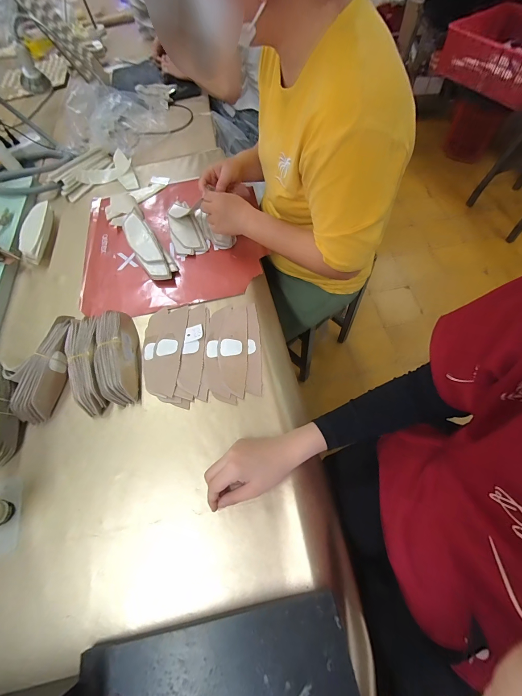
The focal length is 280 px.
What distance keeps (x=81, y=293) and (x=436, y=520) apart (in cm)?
69.8

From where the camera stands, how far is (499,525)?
0.841 feet

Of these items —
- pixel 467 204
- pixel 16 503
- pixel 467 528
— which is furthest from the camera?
pixel 467 204

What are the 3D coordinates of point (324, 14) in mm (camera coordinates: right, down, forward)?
(81, -429, 364)

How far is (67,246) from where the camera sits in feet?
2.133

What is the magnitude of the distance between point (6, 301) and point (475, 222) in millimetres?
1897

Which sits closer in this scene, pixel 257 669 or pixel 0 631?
pixel 257 669

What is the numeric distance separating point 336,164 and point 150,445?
0.496m

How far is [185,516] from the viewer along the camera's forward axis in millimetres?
401

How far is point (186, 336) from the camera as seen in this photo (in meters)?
0.518

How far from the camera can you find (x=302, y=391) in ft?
3.735

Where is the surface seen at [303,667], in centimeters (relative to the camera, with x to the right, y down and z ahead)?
(4.5, 34.2, 30.3)

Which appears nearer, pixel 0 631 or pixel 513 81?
pixel 0 631

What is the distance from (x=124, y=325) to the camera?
0.541 meters

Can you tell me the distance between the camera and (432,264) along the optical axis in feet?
4.781

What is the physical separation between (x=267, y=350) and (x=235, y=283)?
161 mm

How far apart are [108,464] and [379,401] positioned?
1.409 feet

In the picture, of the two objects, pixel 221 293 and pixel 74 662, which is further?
pixel 221 293

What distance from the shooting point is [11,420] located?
0.450 meters

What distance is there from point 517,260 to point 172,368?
1.730 m

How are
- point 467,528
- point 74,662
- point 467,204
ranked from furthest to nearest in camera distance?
point 467,204, point 74,662, point 467,528

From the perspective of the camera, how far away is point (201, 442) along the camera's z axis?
448 millimetres

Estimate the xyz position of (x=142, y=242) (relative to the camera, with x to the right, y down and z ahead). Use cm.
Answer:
(-25.4, -22.7, 60.6)
